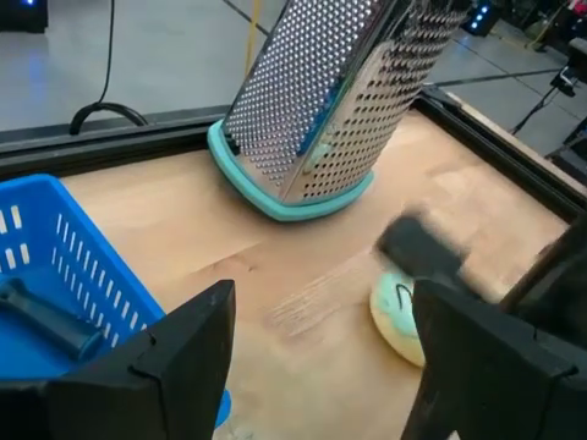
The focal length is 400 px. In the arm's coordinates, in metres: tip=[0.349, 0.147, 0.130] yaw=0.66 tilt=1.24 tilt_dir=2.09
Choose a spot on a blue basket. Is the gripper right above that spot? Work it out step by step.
Blue basket: pixel (3, 281)
Where the gripper would land: below the picture
Error right in the picture ≈ -0.119 m
Error up in the picture ≈ 0.061 m
Picture right, in the arm's axes = (cos(yaw), sin(yaw)) = (cos(0.66), sin(0.66)) = (0.790, 0.613)
Picture up, in the arm's axes = (-sin(yaw), cos(yaw)) = (-0.613, 0.790)
Move = error right · picture right + error up · picture up = -0.119 · (0.790, 0.613) + 0.061 · (-0.613, 0.790) = (-0.131, -0.025) m
Goal = tip + move = (0.349, 0.147) + (-0.131, -0.025) = (0.218, 0.122) m
Distance to move = √((-0.131)² + (-0.025)²) = 0.133 m
Lined up (within 0.02 m)? 0.133 ≥ 0.02, so no
